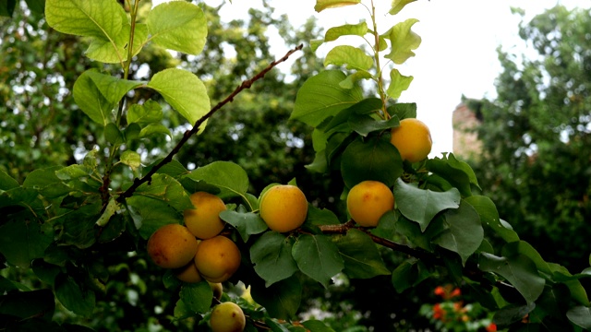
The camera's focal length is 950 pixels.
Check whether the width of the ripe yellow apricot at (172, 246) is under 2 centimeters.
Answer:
no
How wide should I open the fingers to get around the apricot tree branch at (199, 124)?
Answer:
0.4 centimeters
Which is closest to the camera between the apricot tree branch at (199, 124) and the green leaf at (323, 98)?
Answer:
the apricot tree branch
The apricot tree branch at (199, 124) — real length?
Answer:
19.8 centimeters
